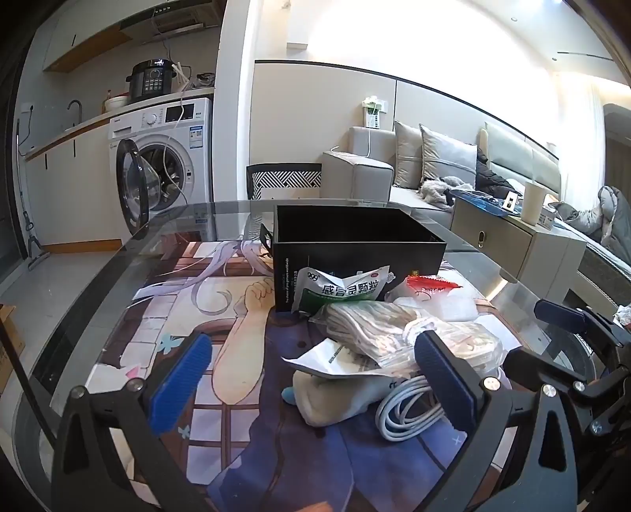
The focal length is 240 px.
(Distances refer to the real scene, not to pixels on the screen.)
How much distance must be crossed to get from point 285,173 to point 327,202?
1.129m

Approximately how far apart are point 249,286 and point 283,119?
156.6 cm

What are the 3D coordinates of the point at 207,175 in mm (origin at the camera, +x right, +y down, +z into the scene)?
(-530, -431, 1070)

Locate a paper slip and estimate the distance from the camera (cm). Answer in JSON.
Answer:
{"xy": [331, 360], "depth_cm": 13.5}

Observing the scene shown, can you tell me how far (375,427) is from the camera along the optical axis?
13.2 cm

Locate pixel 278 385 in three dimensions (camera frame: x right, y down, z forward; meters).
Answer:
(-0.026, 0.091, 0.162)

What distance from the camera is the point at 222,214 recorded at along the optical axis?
1.664ft

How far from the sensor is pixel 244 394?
0.151 meters

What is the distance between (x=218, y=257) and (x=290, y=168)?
1453mm

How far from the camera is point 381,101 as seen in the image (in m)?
1.446

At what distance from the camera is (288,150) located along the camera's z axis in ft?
5.165

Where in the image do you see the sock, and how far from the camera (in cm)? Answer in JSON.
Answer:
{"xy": [335, 398], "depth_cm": 12.8}

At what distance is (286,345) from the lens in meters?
0.197

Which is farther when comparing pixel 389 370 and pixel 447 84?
pixel 447 84

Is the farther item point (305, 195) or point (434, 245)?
point (305, 195)

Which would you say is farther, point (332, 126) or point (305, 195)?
point (305, 195)

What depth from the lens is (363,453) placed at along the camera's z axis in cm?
11.5

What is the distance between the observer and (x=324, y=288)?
0.642 ft

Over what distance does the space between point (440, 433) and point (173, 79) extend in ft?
5.734
